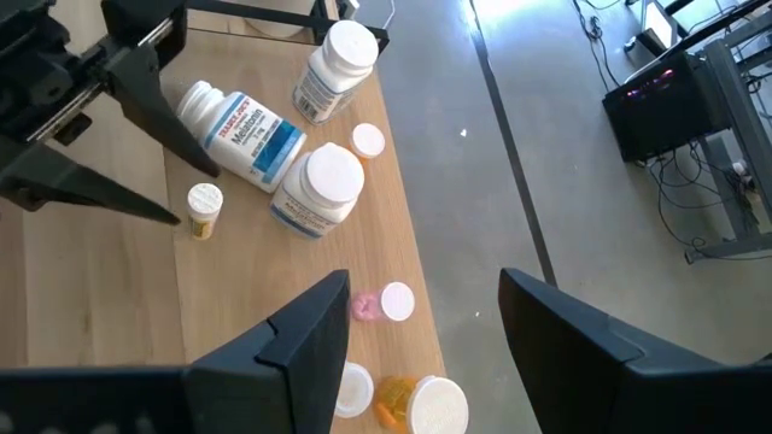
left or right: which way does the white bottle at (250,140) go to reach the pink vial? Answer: right
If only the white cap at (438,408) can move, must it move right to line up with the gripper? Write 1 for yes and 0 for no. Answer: 0
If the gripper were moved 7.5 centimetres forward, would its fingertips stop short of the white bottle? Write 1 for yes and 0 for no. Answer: 1
